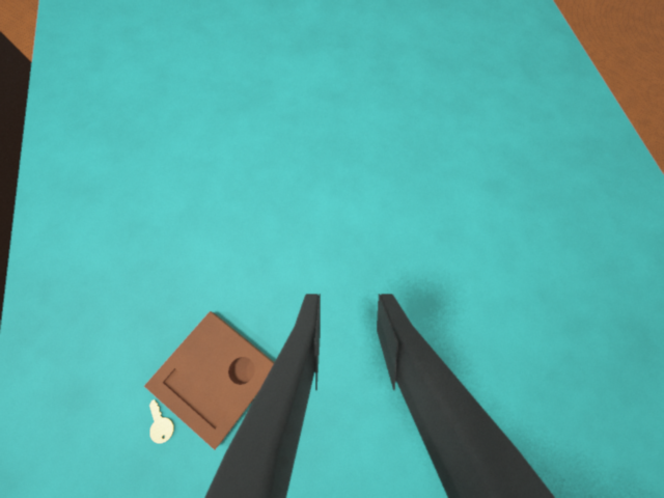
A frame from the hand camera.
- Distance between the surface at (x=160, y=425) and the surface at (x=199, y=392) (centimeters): 4.9
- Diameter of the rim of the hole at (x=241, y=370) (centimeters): 2.7
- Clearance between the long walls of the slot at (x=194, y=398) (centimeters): 1.7
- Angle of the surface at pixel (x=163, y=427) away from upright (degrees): 90
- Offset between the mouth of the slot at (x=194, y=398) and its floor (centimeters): 0.4
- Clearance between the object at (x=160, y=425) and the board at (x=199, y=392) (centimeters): 0.7
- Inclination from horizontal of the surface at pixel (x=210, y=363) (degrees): 0
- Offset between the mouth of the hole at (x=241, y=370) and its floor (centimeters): 1.3
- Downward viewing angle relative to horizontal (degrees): 72
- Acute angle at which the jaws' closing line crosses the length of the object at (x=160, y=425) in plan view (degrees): 44
